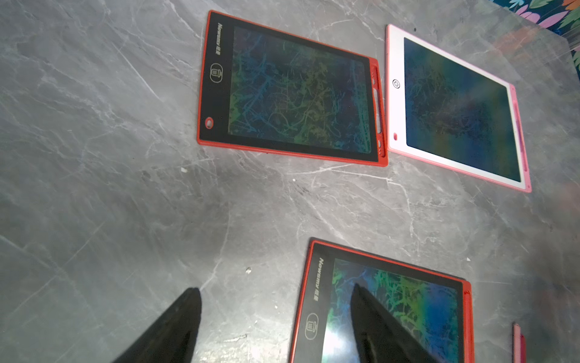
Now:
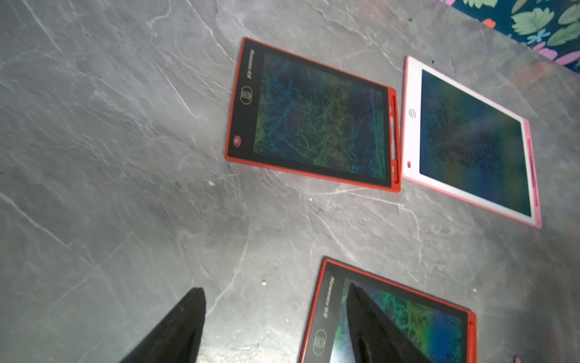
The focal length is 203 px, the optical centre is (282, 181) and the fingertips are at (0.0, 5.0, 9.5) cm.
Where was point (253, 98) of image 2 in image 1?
[224, 76]
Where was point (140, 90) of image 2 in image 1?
[96, 74]
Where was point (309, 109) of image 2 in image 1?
[286, 85]
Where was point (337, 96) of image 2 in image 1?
[316, 69]
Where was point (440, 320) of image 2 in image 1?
[435, 292]
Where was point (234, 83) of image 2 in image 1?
[202, 60]
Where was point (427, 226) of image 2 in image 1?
[418, 199]
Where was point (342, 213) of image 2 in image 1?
[328, 191]
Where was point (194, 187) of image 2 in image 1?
[164, 175]
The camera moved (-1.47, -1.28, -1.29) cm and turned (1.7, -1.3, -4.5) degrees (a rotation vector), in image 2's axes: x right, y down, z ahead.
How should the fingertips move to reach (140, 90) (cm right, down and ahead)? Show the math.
In image 1: (96, 74)
Lens distortion: small
Corrected for the turn = (96, 74) rotated by (-1.7, 1.3, 4.5) degrees = (115, 70)
Parallax in x = 115 - 140 = -25 px
Pixels from centre = 115 - 282 = -167 px
Depth = (focal length * move right - pixels from centre * move ahead) / parallax = (203 * (-1.47) - (-167) * (-1.29)) / (-25) = (-298.41 - 215.43) / (-25) = -513.84 / (-25) = 20.6 cm
Right of the camera: about -14.5 cm
Down from the camera: about -8.6 cm
From the fingertips = (right, down, depth) - fingertips = (-14.5, -8.6, 20.6) - (0.0, 5.0, 9.5) = (-14.5, -13.6, 11.1) cm
Between the fingers? no
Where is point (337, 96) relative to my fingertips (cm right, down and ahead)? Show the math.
In image 1: (316, 69)
Lens distortion: small, but non-square pixels can throw off triangulation
Depth: about 26.4 cm
Right of the camera: about 7.2 cm
Down from the camera: about -10.4 cm
From the fingertips = (right, down, depth) - fingertips = (7.2, -10.4, 26.4) - (0.0, 5.0, 9.5) = (7.2, -15.4, 16.9) cm
Between the fingers? no
